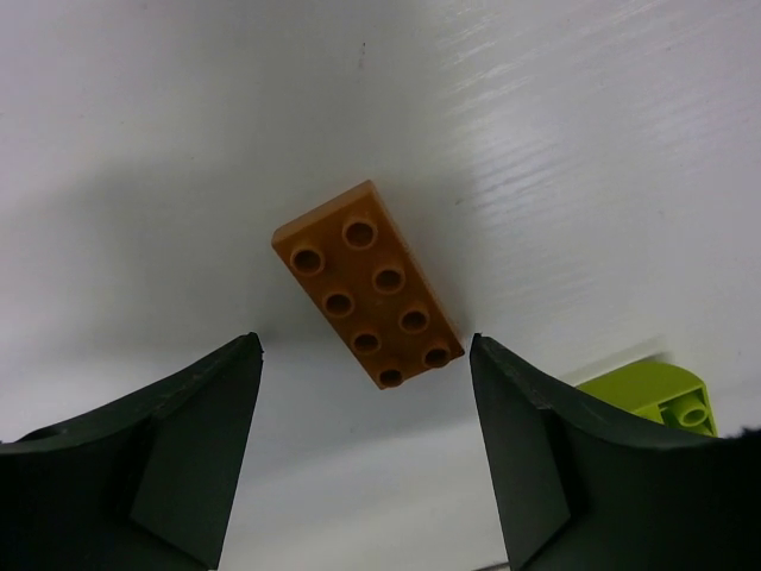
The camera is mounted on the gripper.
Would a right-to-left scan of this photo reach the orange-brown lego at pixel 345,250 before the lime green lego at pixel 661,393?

No

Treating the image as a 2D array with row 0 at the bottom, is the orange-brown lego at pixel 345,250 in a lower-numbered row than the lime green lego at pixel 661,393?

No

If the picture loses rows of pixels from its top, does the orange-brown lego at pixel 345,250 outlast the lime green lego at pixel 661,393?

No

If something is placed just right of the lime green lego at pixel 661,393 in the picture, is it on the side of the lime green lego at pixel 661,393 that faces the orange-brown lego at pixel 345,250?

No

